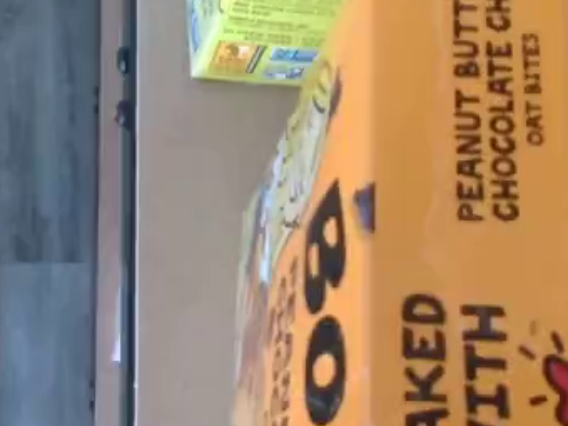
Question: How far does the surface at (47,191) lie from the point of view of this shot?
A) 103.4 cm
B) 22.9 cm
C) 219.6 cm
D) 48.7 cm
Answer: A) 103.4 cm

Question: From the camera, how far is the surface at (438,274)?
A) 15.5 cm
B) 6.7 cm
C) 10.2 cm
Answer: A) 15.5 cm

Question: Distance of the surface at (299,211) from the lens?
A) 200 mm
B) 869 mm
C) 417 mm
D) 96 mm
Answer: A) 200 mm

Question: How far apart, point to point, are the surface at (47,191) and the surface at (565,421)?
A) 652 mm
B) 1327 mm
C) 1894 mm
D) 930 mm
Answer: D) 930 mm

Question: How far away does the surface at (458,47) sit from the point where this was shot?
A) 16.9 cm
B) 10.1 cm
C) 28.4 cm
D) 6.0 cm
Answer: A) 16.9 cm

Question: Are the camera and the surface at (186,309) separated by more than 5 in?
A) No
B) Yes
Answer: B) Yes

